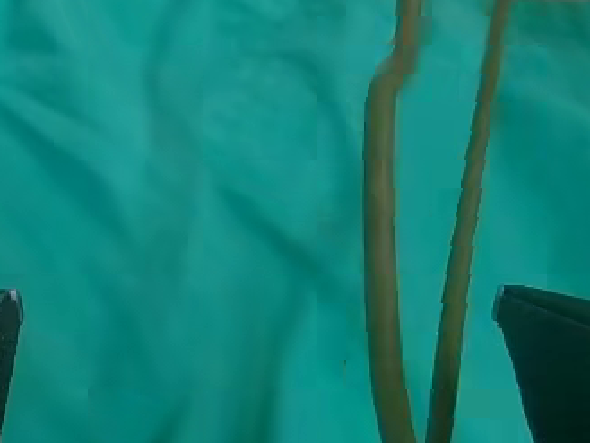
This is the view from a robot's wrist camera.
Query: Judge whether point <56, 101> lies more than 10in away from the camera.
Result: no
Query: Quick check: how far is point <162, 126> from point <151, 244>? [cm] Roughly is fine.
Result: about 4cm
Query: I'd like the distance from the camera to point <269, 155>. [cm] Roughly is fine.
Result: about 20cm
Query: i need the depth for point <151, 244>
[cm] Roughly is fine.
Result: about 18cm
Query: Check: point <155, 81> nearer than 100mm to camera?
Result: no
